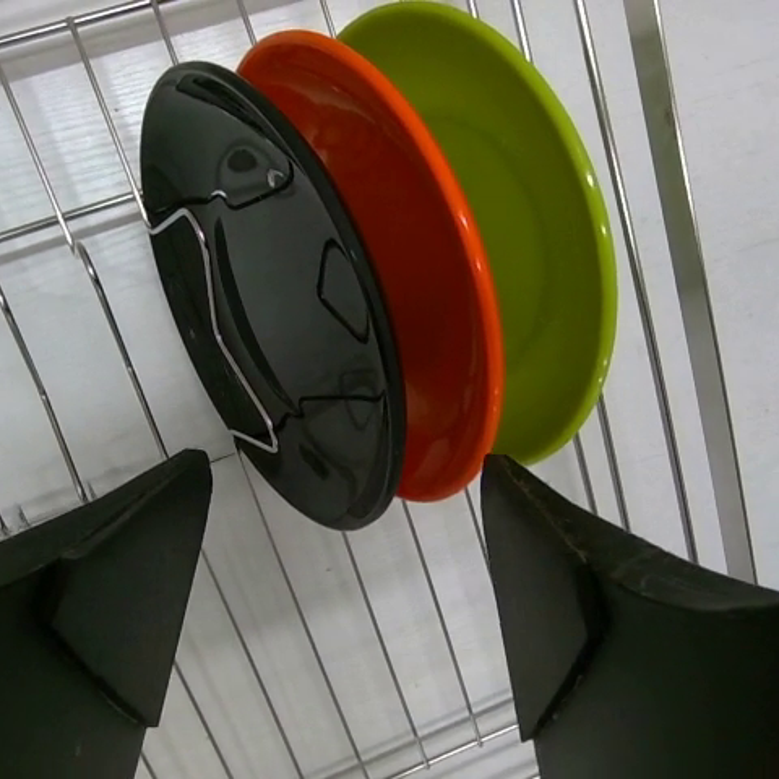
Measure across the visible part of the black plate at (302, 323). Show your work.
Physical size ≈ 14.0 cm
Edge pixels: (183, 63), (364, 524)
Apparent size = √((364 - 183)² + (524 - 63)²) = 495 px
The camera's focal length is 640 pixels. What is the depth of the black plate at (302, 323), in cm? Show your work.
Distance from the camera = focal length · physical size / apparent size = 640 · 14.0 / 495 = 18.1 cm
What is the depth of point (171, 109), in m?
0.19
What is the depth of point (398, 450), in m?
0.17
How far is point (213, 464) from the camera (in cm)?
29.4
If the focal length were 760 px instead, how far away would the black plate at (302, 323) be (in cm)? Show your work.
Distance from the camera = focal length · physical size / apparent size = 760 · 14.0 / 495 = 21.5 cm
